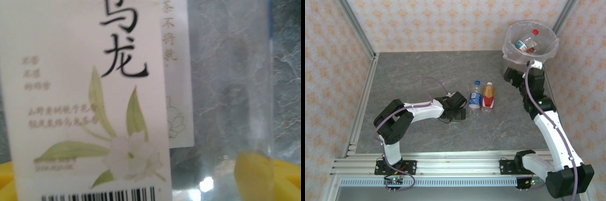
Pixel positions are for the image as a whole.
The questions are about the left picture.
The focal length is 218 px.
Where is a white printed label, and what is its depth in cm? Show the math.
Position in the image: (82, 87)
Edge pixels: (1, 85), (163, 76)
Apparent size = sqrt((163 - 1)**2 + (85 - 76)**2) = 162 px
Actual size ~ 4.1 cm
Depth = focal length * actual size / apparent size = 218 * 4.1 / 162 = 5.5 cm
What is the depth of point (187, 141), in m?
0.102
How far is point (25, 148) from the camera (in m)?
0.054
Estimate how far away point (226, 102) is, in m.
0.103
